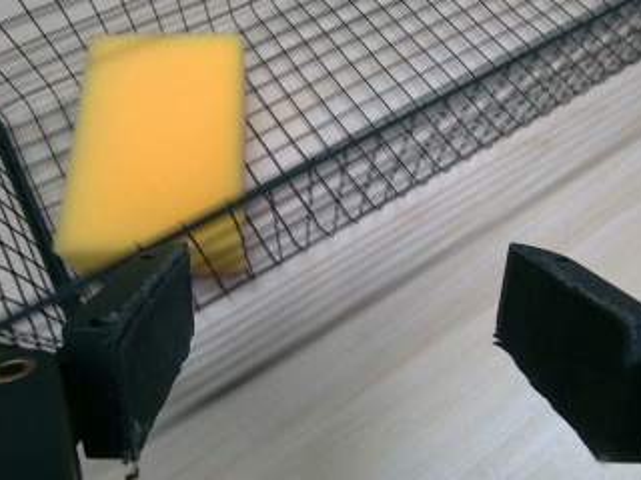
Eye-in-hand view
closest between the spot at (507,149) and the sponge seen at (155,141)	The sponge seen at (155,141).
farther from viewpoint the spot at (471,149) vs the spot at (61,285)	The spot at (471,149).
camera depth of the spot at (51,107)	22.0 centimeters.
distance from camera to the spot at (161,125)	17.9 centimeters.
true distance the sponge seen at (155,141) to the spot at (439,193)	13.1 centimeters.
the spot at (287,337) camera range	18.5 centimeters.
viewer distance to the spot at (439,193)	21.2 centimeters.
